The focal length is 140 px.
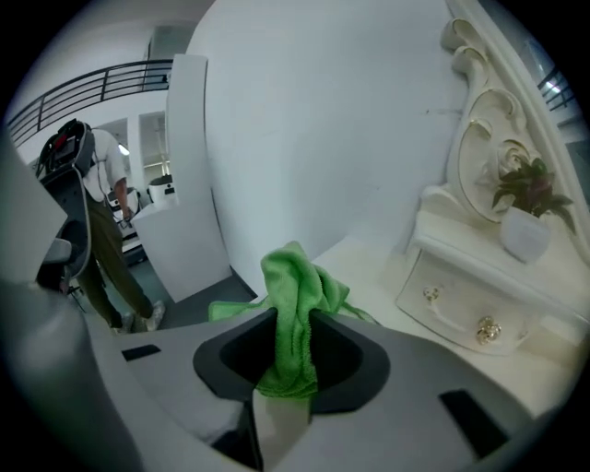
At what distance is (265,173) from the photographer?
17.18 inches

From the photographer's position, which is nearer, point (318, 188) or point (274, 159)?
point (318, 188)

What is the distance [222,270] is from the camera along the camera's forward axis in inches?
46.09

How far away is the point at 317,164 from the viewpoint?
0.30 metres

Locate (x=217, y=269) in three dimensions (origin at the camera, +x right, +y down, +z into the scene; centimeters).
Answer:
(-68.8, 28.0, 112.7)

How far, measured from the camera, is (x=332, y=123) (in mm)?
234

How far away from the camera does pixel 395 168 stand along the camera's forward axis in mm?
193

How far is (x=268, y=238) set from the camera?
55.6 cm

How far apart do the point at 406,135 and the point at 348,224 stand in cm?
20.2

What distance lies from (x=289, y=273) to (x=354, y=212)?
0.23m

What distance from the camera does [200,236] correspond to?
953 millimetres

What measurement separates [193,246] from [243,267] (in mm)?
446

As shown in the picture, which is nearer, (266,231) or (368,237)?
(368,237)

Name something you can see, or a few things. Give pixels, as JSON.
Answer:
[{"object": "white pot", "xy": [525, 221]}]

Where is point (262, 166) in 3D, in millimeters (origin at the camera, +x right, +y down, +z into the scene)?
(-110, -243, 434)

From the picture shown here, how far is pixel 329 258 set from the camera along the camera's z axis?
8.84 inches

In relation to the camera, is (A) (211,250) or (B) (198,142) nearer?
(B) (198,142)

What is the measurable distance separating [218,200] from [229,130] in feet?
1.59
